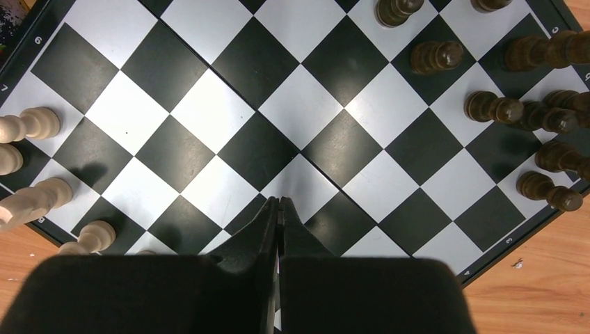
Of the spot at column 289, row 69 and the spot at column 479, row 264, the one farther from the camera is the spot at column 479, row 264.
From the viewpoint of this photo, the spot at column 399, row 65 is 15 centimetres away.
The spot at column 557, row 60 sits 13 centimetres from the camera.
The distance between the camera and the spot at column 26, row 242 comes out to 19 centimetres.
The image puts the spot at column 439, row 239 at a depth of 18 centimetres.
